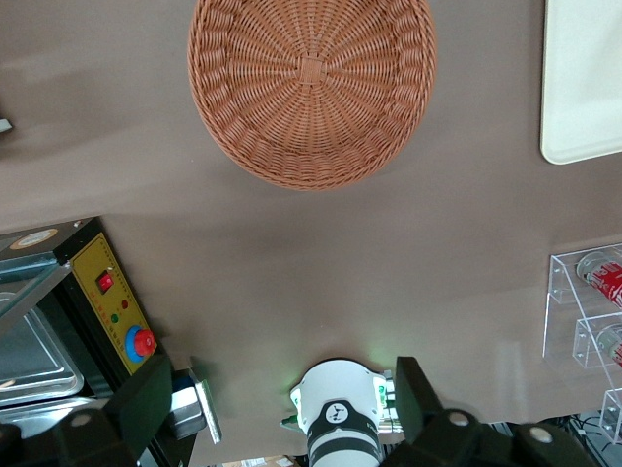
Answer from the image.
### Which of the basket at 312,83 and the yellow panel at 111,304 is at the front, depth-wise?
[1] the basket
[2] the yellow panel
[1] the basket

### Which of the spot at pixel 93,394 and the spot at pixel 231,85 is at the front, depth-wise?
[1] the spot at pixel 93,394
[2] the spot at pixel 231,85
[2] the spot at pixel 231,85

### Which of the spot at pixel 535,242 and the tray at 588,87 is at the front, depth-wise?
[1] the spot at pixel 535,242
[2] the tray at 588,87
[2] the tray at 588,87

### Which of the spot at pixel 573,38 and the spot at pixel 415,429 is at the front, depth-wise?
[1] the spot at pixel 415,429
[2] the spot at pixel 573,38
[1] the spot at pixel 415,429

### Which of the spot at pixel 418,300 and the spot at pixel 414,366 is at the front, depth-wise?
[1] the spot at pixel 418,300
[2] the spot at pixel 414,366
[2] the spot at pixel 414,366

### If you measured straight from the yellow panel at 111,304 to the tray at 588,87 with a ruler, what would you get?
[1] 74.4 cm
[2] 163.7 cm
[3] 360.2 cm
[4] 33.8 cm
[1] 74.4 cm

